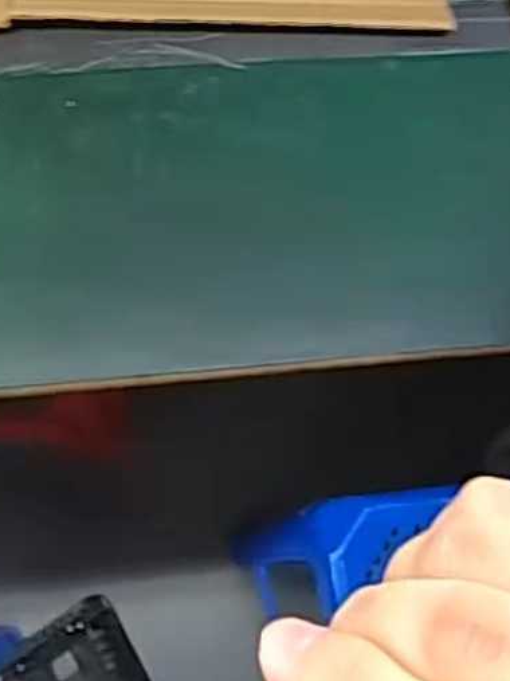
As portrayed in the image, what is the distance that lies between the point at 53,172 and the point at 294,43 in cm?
24.1

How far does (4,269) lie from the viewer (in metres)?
0.618

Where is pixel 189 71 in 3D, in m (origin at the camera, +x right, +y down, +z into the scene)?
(-0.054, -0.223, 0.667)

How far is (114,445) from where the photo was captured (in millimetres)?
1242

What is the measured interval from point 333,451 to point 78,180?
2.355 feet

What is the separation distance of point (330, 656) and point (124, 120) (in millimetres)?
565

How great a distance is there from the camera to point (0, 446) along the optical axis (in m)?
1.298

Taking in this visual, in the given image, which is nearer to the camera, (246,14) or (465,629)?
(465,629)

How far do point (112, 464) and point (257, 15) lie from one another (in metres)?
0.744

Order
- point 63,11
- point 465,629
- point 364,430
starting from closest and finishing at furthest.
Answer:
1. point 465,629
2. point 63,11
3. point 364,430

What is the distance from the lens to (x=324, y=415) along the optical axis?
4.073ft

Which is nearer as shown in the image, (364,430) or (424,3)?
(424,3)

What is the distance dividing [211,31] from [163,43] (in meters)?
0.043

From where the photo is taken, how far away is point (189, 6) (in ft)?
2.289

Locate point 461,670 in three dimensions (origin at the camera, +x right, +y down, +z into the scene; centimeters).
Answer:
(2.9, 4.6, 13.1)

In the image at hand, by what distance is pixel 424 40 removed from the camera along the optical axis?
0.715 meters

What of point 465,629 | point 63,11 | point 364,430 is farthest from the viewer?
point 364,430

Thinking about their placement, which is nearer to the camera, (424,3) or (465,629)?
(465,629)

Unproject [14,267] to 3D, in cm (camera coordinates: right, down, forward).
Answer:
(-18.2, -5.6, 62.1)

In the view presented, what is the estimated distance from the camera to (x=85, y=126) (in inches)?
25.33

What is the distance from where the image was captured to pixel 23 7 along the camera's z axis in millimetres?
670

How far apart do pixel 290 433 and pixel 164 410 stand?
18.2cm

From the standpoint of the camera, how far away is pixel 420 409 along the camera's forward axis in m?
1.266
